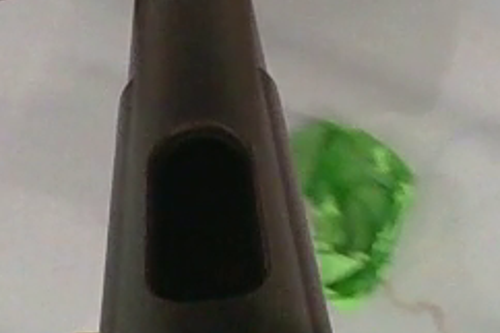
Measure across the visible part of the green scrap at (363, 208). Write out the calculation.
Actual size ≈ 5.7 cm
Endpoints: (344, 124), (380, 283)
Size in pixels = √((380 − 344)² + (283 − 124)²) = 163 px
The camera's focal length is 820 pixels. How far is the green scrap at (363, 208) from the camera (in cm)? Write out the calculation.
Distance = focal length × actual size ÷ size in pixels = 820 × 5.7 ÷ 163 = 28.7 cm
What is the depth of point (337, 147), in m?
0.288
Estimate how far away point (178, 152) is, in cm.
9.2
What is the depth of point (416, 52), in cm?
29.4
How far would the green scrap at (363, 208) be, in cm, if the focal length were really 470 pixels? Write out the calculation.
Distance = focal length × actual size ÷ size in pixels = 470 × 5.7 ÷ 163 = 16.4 cm
